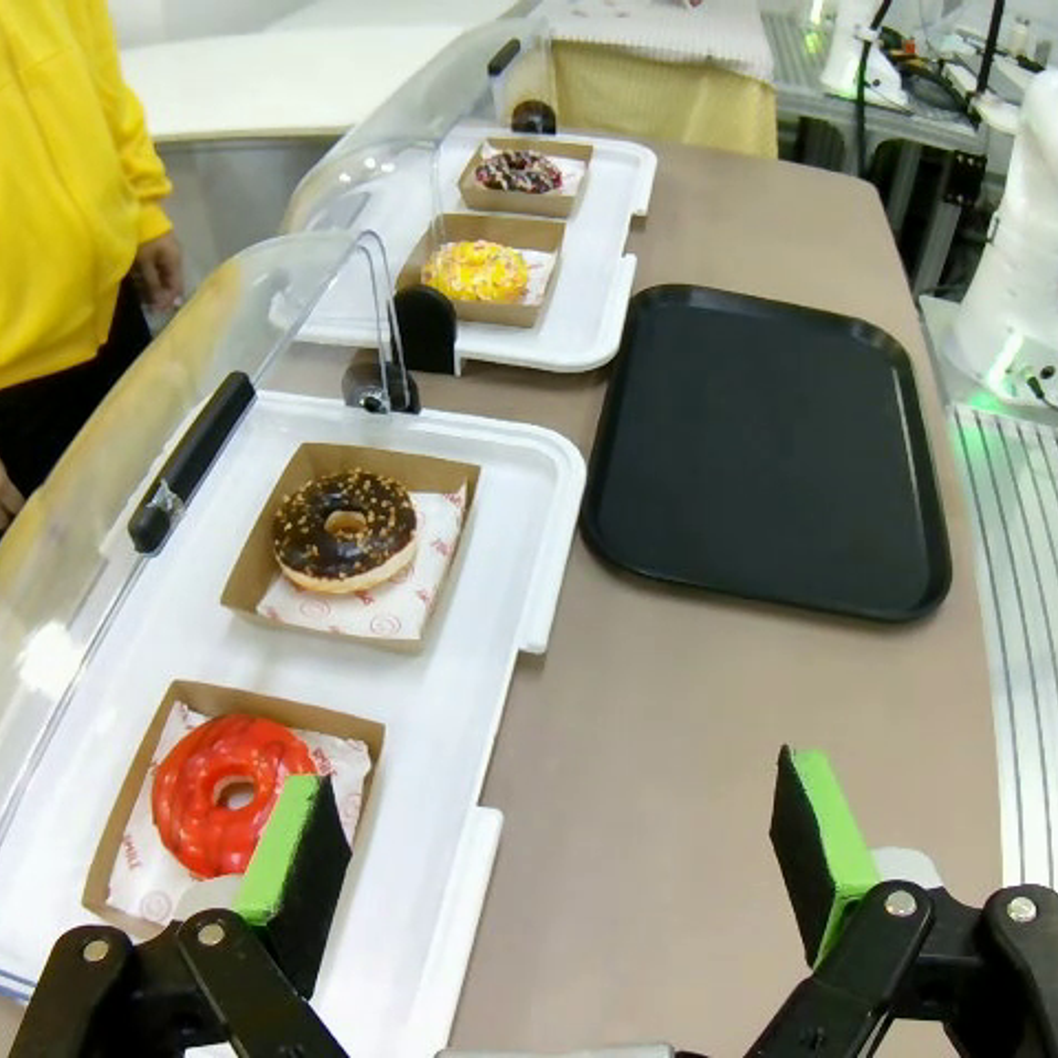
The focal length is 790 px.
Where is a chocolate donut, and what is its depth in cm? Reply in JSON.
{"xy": [347, 530], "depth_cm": 49.2}
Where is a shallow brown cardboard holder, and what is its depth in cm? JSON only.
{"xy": [210, 699], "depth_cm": 42.8}
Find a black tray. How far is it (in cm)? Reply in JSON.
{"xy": [763, 461], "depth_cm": 58.0}
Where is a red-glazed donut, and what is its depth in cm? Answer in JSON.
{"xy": [234, 750], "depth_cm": 39.5}
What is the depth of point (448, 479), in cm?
53.9
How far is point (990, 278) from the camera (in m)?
0.788
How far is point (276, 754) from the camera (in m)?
0.397
